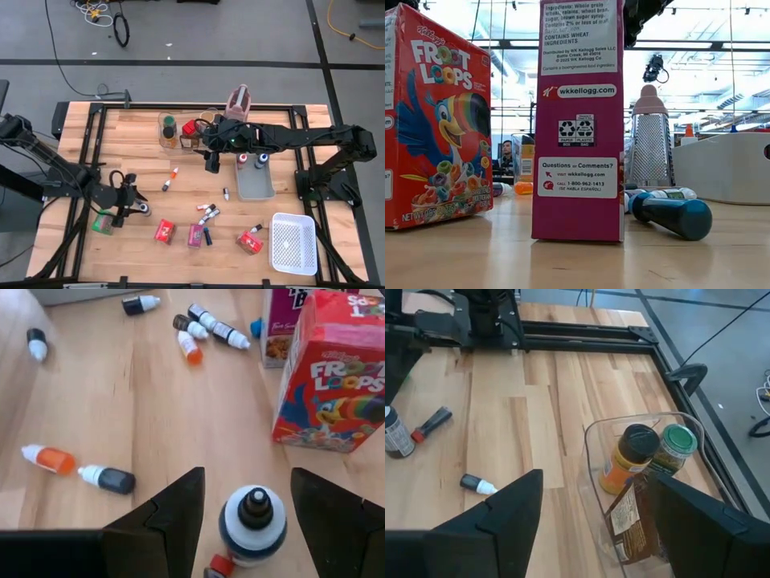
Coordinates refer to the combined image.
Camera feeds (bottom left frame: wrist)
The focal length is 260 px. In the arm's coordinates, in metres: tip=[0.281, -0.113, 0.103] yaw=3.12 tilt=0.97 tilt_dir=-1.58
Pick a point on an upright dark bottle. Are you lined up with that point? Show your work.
Upright dark bottle: pixel (252, 524)
Where the gripper would land if it went straight down: (249, 488)
Gap right in the picture ≈ 0.001 m
Gap up in the picture ≈ -0.017 m
Picture right, in the arm's axes = (cos(yaw), sin(yaw)) = (cos(3.12), sin(3.12)) = (-1.000, 0.022)
Picture up, in the arm's axes = (-sin(yaw), cos(yaw)) = (-0.022, -1.000)
Move = gap right · picture right + gap up · picture up = 0.001 · (-1.000, 0.022) + (-0.017) · (-0.022, -1.000) = (-0.001, 0.017) m
Goal = tip + move = (0.281, -0.113) + (-0.001, 0.017) = (0.280, -0.096) m
Distance to move = √((-0.001)² + 0.017²) = 0.017 m
Lined up (within 0.02 m)? 0.017 < 0.02, so yes
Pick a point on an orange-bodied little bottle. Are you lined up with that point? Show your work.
Orange-bodied little bottle: pixel (50, 459)
Where the gripper would land if it went straight down: (249, 488)
Gap right in the picture ≈ -0.161 m
Gap up in the picture ≈ 0.062 m
Picture right, in the arm's axes = (cos(yaw), sin(yaw)) = (cos(3.12), sin(3.12)) = (-1.000, 0.022)
Picture up, in the arm's axes = (-sin(yaw), cos(yaw)) = (-0.022, -1.000)
Move = gap right · picture right + gap up · picture up = -0.161 · (-1.000, 0.022) + 0.062 · (-0.022, -1.000) = (0.160, -0.066) m
Goal = tip + move = (0.281, -0.113) + (0.160, -0.066) = (0.441, -0.179) m
Distance to move = √(0.160² + (-0.066)²) = 0.173 m
Lined up (within 0.02 m)? 0.173 ≥ 0.02, so no
